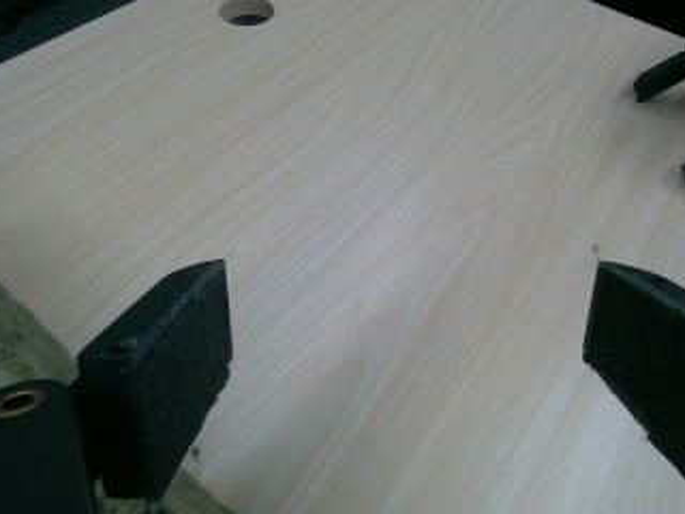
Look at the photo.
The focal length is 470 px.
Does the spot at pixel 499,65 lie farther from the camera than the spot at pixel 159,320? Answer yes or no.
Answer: Yes.
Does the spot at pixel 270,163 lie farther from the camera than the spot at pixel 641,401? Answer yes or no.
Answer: Yes.
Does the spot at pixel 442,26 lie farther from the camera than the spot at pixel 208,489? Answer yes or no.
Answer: Yes.
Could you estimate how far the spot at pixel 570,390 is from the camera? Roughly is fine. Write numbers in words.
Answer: Nine inches.
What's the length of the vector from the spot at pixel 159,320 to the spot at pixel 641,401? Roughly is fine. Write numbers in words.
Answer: Three inches.
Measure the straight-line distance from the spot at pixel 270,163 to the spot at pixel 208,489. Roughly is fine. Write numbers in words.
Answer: Eight inches.
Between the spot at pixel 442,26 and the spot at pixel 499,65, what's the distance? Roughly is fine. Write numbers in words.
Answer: Three inches.
